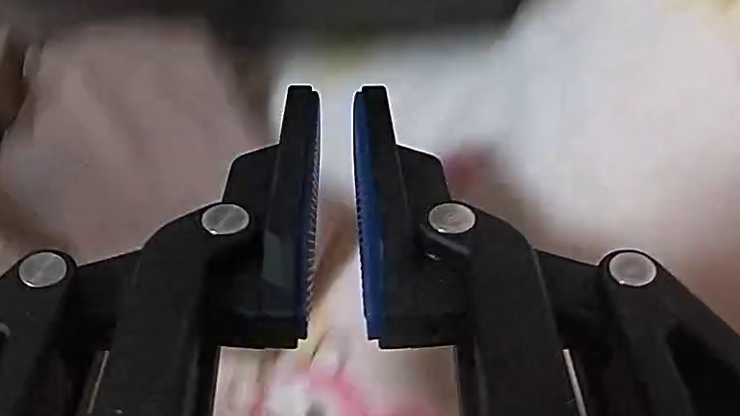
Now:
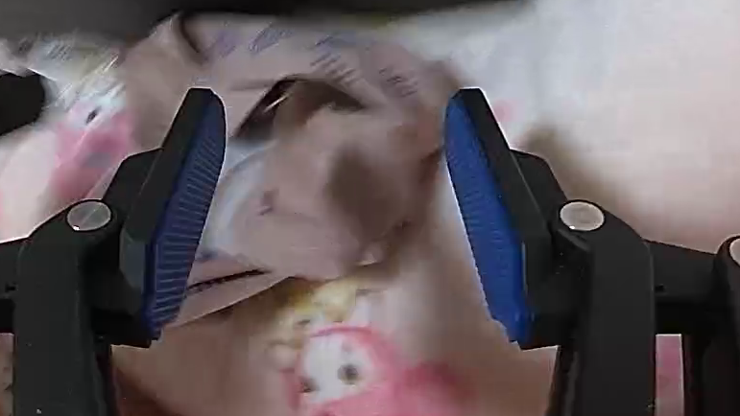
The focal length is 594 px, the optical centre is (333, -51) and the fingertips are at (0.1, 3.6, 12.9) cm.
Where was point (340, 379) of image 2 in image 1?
out of view
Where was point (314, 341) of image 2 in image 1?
[278, 383]
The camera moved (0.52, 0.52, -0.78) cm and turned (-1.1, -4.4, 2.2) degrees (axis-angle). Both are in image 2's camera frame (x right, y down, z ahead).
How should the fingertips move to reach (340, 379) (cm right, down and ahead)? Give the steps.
Match in image 1: out of view, so can't triangulate
Estimated depth ≈ 12.5 cm
Right of the camera ≈ 0.2 cm
Down from the camera ≈ 11.2 cm
Offset = (right, down, depth) − fingertips = (0.2, 11.2, 12.5) − (0.1, 3.6, 12.9) = (0.1, 7.6, -0.4) cm
Between the fingers? no
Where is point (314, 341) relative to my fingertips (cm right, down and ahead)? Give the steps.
Match in image 1: (278, 383)
Lens distortion: too large to triangulate
Estimated depth ≈ 13.3 cm
Right of the camera ≈ -0.5 cm
Down from the camera ≈ 10.5 cm
Offset = (right, down, depth) − fingertips = (-0.5, 10.5, 13.3) − (0.1, 3.6, 12.9) = (-0.6, 6.9, 0.4) cm
Between the fingers? no
